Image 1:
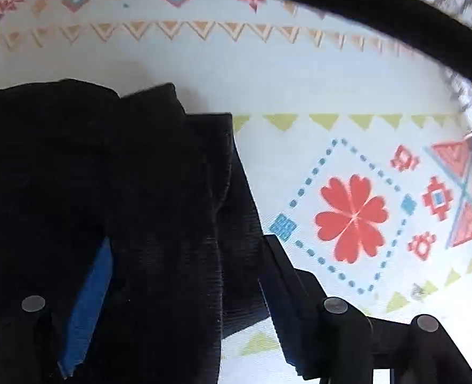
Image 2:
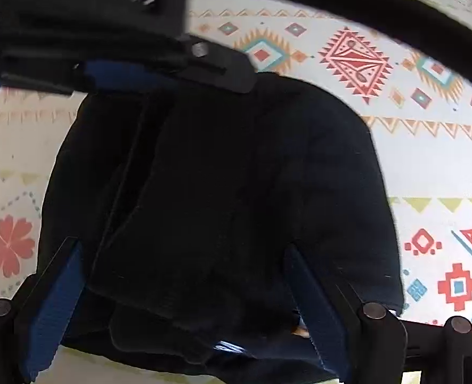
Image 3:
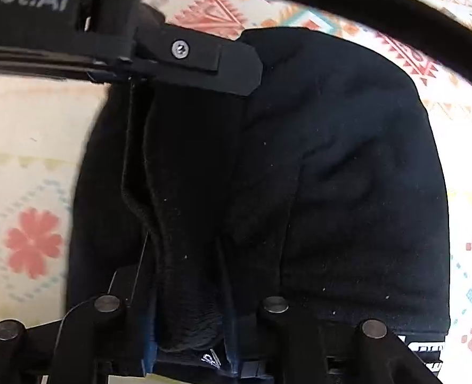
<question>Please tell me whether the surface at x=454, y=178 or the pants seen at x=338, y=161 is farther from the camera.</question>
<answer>The surface at x=454, y=178.</answer>
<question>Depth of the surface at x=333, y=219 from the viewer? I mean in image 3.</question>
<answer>~0.149 metres.</answer>
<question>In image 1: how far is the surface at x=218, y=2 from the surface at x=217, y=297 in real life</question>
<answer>~0.202 metres.</answer>
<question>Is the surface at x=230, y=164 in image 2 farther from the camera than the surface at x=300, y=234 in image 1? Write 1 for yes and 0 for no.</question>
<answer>0</answer>
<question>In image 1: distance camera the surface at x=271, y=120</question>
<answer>~0.196 metres.</answer>
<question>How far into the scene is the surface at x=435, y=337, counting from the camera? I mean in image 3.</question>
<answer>~0.125 metres.</answer>
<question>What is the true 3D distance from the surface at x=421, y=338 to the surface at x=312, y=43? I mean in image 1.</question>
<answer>~0.214 metres.</answer>
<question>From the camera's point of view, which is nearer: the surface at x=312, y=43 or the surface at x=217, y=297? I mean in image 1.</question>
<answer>The surface at x=217, y=297.</answer>
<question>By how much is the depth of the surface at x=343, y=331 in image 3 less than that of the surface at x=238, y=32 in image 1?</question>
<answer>0.130 metres.</answer>
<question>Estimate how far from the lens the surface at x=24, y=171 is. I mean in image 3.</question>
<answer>~0.226 metres.</answer>
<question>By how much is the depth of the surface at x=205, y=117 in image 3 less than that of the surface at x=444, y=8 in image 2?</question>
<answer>0.199 metres.</answer>
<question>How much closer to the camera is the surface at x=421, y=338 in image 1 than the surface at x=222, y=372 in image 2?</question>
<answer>0.090 metres.</answer>
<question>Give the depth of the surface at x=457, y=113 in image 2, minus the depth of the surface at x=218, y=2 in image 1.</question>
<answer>0.039 metres.</answer>
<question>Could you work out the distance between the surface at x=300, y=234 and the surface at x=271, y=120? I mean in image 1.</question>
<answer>~0.070 metres.</answer>
